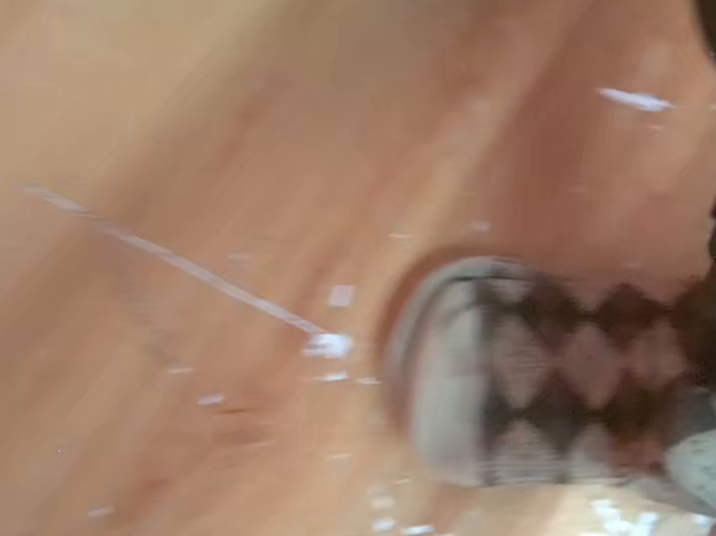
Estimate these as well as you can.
What is the depth value of the spot at pixel (79, 352)?
300 mm

Pick the nearer of the spot at pixel (374, 80) and the spot at pixel (352, 390).
the spot at pixel (352, 390)

Answer this for the image: the spot at pixel (11, 326) closer to the camera than the spot at pixel (592, 484)?
no

The spot at pixel (118, 527) is how far from the spot at pixel (592, 484)?
198 mm

